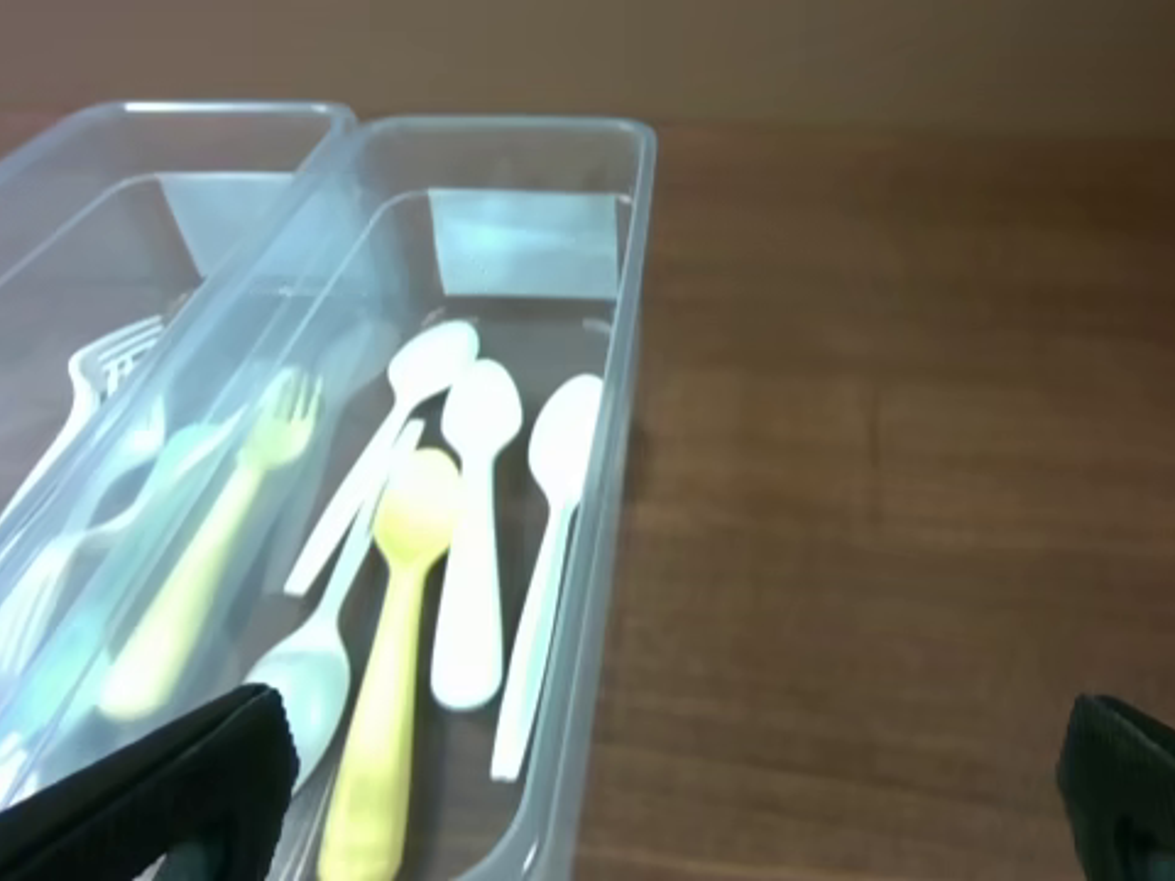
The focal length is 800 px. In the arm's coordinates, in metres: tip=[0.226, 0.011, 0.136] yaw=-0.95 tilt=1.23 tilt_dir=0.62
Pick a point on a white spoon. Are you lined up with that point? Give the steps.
White spoon: at (483, 417)
Where the gripper would land, going straight down: below the picture
Gap right in the picture: about -0.082 m
Gap up in the picture: about 0.204 m
Picture right, in the arm's axes = (cos(yaw), sin(yaw)) = (cos(-0.95), sin(-0.95)) = (0.582, -0.813)
Picture up, in the arm's axes = (-sin(yaw), cos(yaw)) = (0.813, 0.582)
Move = gap right * picture right + gap up * picture up = -0.082 * (0.582, -0.813) + 0.204 * (0.813, 0.582) = (0.118, 0.185) m
Goal = tip + move = (0.226, 0.011) + (0.118, 0.185) = (0.344, 0.196) m
Length of the move = sqrt(0.118^2 + 0.185^2) = 0.219 m
Lined up (within 0.02 m)? 0.219 >= 0.02, so no
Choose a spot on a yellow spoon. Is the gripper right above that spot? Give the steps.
Yellow spoon: at (419, 505)
Where the gripper would land, going straight down: below the picture
Gap right in the picture: about -0.097 m
Gap up in the picture: about 0.154 m
Picture right, in the arm's axes = (cos(yaw), sin(yaw)) = (cos(-0.95), sin(-0.95)) = (0.582, -0.813)
Picture up, in the arm's axes = (-sin(yaw), cos(yaw)) = (0.813, 0.582)
Move = gap right * picture right + gap up * picture up = -0.097 * (0.582, -0.813) + 0.154 * (0.813, 0.582) = (0.069, 0.168) m
Goal = tip + move = (0.226, 0.011) + (0.069, 0.168) = (0.295, 0.179) m
Length of the move = sqrt(0.069^2 + 0.168^2) = 0.182 m
Lined up (within 0.02 m)? 0.182 >= 0.02, so no
